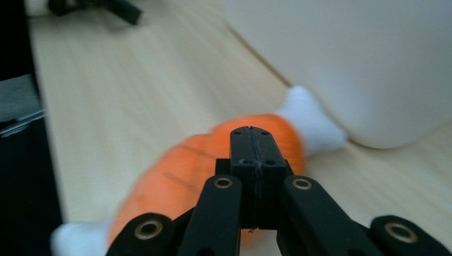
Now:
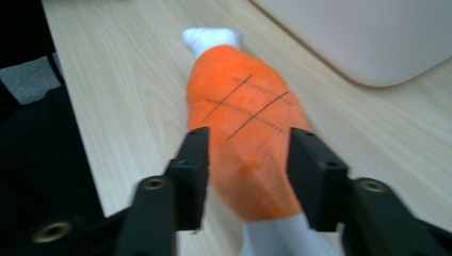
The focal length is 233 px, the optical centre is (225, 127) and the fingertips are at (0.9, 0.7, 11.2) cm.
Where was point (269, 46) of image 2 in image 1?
[265, 95]
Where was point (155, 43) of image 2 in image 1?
[147, 84]
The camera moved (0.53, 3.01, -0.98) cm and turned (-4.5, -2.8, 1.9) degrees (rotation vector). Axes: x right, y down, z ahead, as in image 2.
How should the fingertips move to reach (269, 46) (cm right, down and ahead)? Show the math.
In image 1: (265, 95)
Lens distortion: small
With the camera's turn undone = (265, 95) rotated by (4.5, 2.8, -1.9) degrees = (276, 74)
Parallax in y = 74 - 46 = 28 px
Pixels from centre = 74 - 127 = -53 px
Depth = (focal length · move down - pixels from centre · move ahead) / parallax = (233 · 3.01 - (-53) · (-0.98)) / 28 = (701.33 - 51.94) / 28 = 649.39 / 28 = 23.2 cm
Right of the camera = (x - centre x) · depth / focal length = (269 - 225) · 23.2 / 233 = 4.4 cm
Down from the camera = (y - centre y) · depth / focal length = (46 - 127) · 23.2 / 233 = -8.1 cm
From the fingertips = (right, down, depth) - fingertips = (4.4, -8.1, 23.2) - (0.9, 0.7, 11.2) = (3.5, -8.8, 12.0) cm
If I closed now, would that point be between the fingertips? no
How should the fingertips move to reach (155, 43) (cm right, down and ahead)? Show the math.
In image 1: (147, 84)
Lens distortion: small
With the camera's turn undone = (147, 84) rotated by (4.5, 2.8, -1.9) degrees = (157, 68)
Parallax in y = 68 - 43 = 25 px
Pixels from centre = 68 - 127 = -59 px
Depth = (focal length · move down - pixels from centre · move ahead) / parallax = (233 · 3.01 - (-59) · (-0.98)) / 25 = (701.33 - 57.82) / 25 = 643.51 / 25 = 25.7 cm
Right of the camera ≈ -7.8 cm
Down from the camera ≈ -9.4 cm
From the fingertips = (right, down, depth) - fingertips = (-7.8, -9.4, 25.7) - (0.9, 0.7, 11.2) = (-8.7, -10.1, 14.5) cm
If I closed now, would that point be between the fingertips? no
